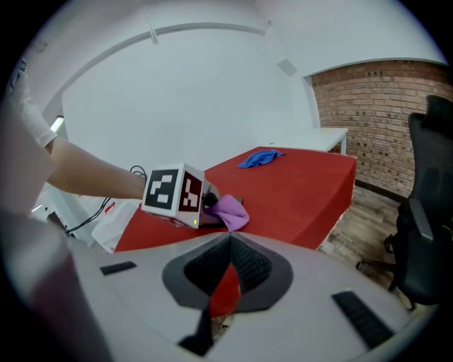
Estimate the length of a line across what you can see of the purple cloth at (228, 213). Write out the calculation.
Physical size ~ 8.7 cm
Opposite edges: (217, 202), (241, 226)
Size in the image = sqrt((241 - 217)**2 + (226 - 202)**2) = 34 px
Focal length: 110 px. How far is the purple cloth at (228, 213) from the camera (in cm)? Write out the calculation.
Distance = focal length * physical size / size in the image = 110 * 8.7 / 34 = 28.1 cm
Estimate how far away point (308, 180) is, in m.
0.346
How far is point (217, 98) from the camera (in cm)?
76.7
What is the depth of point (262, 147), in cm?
96.7
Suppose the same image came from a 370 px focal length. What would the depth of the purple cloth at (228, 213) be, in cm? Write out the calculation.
Distance = focal length * physical size / size in the image = 370 * 8.7 / 34 = 94.7 cm
